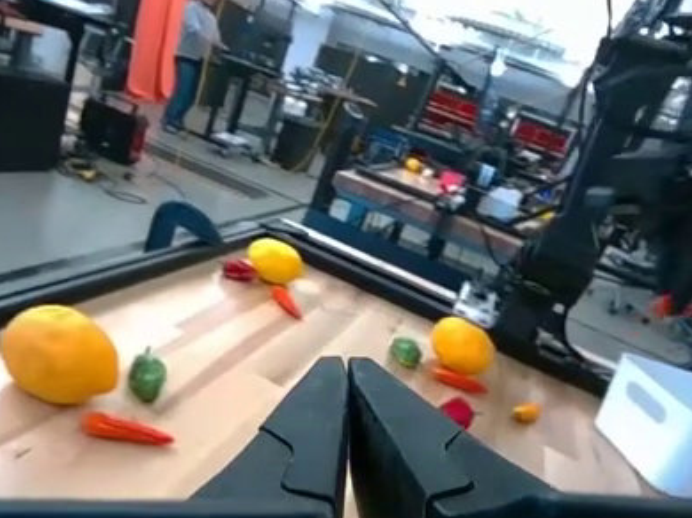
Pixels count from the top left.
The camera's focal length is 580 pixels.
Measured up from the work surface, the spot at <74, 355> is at 0.04 m.
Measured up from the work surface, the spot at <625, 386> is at 0.06 m.
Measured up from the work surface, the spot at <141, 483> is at 0.00 m.
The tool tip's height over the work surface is 0.19 m.
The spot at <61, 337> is 0.05 m above the work surface.
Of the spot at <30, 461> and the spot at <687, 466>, the spot at <687, 466> is higher.
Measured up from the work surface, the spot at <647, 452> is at 0.03 m.
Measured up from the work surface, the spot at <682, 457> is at 0.05 m.
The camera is 0.24 m above the work surface.
